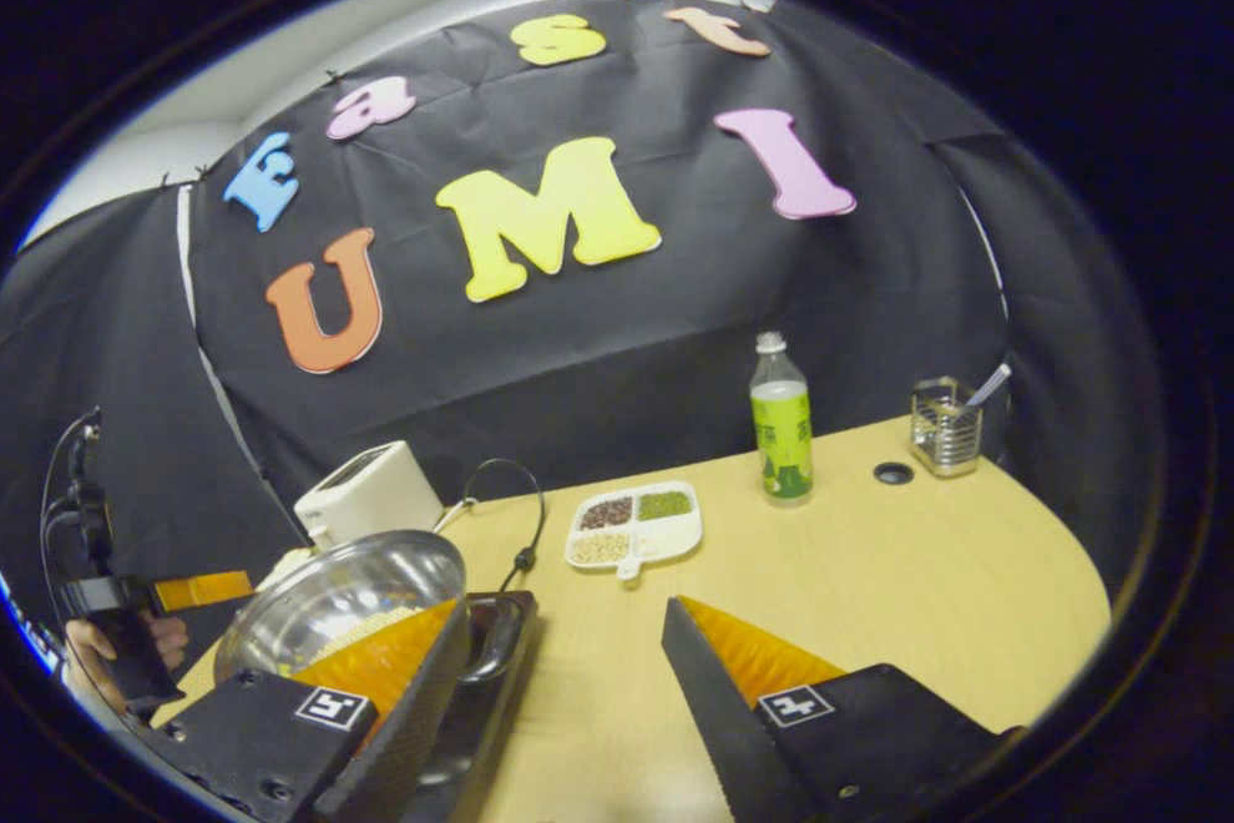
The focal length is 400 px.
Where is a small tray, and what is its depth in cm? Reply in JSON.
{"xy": [658, 539], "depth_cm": 43.1}
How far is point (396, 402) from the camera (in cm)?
75.4
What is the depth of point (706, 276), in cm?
57.8
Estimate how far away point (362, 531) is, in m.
0.491
